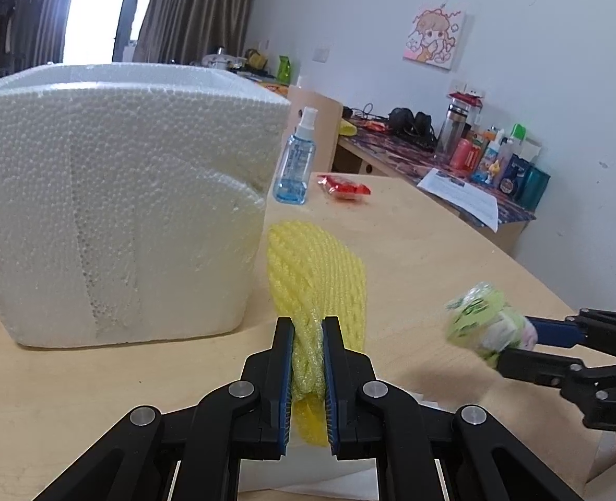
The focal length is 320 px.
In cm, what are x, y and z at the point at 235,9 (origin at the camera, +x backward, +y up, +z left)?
(-267.8, 257.8, 77.6)

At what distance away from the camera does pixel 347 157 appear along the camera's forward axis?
3.337ft

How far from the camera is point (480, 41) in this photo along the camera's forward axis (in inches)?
38.40

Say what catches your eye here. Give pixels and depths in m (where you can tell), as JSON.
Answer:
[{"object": "yellow foam net", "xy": [317, 277]}, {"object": "blue spray bottle", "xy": [296, 160], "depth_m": 0.402}, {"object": "white foam box", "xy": [111, 204], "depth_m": 0.128}, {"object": "red packet", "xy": [344, 188], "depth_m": 0.475}]

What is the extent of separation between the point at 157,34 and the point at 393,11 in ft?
8.10

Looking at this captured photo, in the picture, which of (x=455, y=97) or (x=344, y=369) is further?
(x=455, y=97)

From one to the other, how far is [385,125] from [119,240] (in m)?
1.28

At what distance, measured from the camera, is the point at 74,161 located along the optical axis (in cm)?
10.8

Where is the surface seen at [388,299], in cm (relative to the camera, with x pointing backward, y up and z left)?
(-30.6, -4.8, -7.8)

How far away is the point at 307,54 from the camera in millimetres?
1999

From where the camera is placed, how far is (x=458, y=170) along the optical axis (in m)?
1.00

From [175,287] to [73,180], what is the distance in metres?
0.09

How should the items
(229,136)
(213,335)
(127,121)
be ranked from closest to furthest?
(127,121) → (229,136) → (213,335)

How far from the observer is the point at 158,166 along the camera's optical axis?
0.13m

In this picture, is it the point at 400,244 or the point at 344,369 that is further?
the point at 400,244

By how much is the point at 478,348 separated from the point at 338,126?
844 millimetres

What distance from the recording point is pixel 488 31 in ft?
3.04

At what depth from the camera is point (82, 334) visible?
0.16 m
